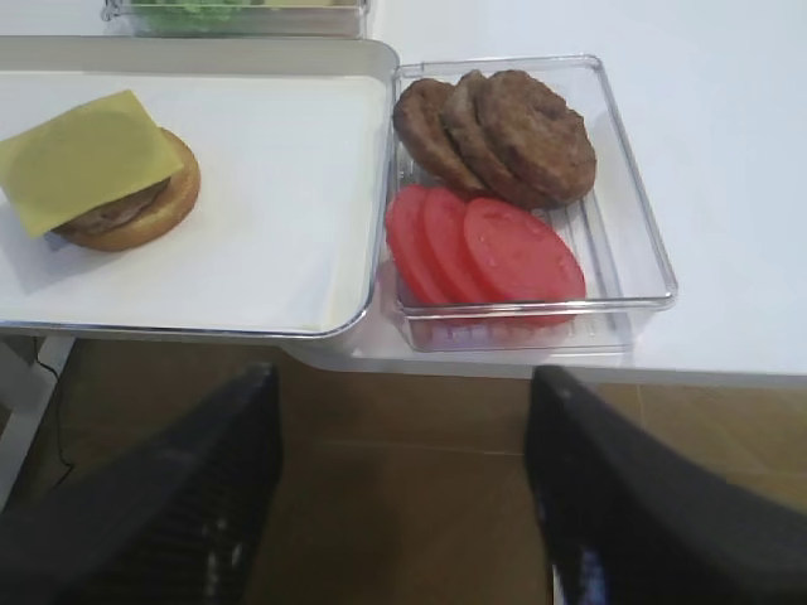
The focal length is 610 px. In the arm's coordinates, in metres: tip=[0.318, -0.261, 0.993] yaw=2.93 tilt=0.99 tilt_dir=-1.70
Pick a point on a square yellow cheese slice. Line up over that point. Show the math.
Square yellow cheese slice: pixel (85, 156)
Where the gripper would land: (447, 573)
Error right in the image ≈ -0.202 m
Error up in the image ≈ 0.218 m
Image right, in the arm's axes = (cos(yaw), sin(yaw)) = (cos(2.93), sin(2.93)) = (-0.978, 0.210)
Image up, in the arm's axes = (-sin(yaw), cos(yaw)) = (-0.210, -0.978)
Move = error right · image right + error up · image up = -0.202 · (-0.978, 0.210) + 0.218 · (-0.210, -0.978) = (0.152, -0.256) m
Goal = tip + move = (0.318, -0.261) + (0.152, -0.256) = (0.470, -0.517) m
Length of the move = √(0.152² + (-0.256)²) = 0.298 m
Lined up already (within 0.02 m)? 0.298 ≥ 0.02, so no
